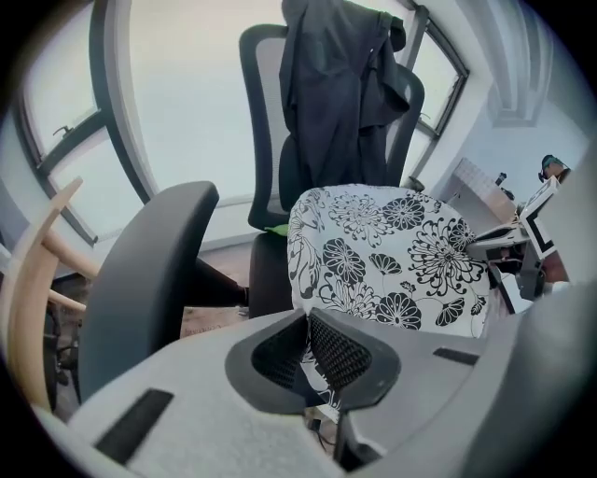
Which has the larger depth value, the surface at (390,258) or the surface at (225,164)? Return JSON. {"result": "surface at (225,164)"}
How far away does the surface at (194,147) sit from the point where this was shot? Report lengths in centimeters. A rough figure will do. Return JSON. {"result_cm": 57}
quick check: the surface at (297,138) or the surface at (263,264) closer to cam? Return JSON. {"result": "surface at (297,138)"}
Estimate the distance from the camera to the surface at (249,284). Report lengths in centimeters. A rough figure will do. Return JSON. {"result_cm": 31}
